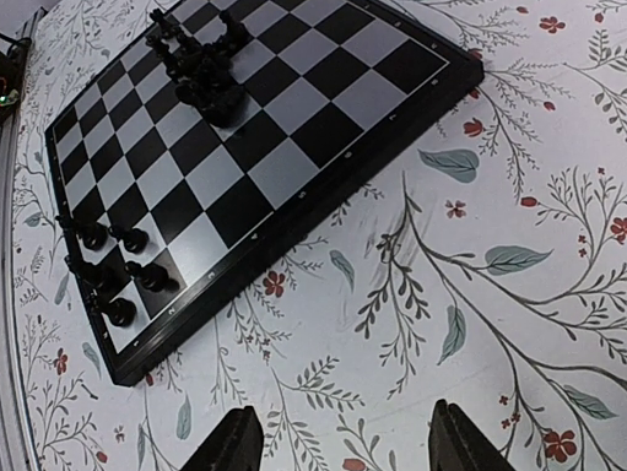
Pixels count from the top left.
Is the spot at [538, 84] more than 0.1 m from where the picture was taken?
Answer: yes
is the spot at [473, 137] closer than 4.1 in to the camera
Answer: no
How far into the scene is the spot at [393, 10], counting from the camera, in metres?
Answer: 0.241
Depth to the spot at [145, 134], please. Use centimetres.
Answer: 28.2
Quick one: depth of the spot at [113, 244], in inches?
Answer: 10.1
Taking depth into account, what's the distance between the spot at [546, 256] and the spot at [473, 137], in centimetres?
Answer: 7.6
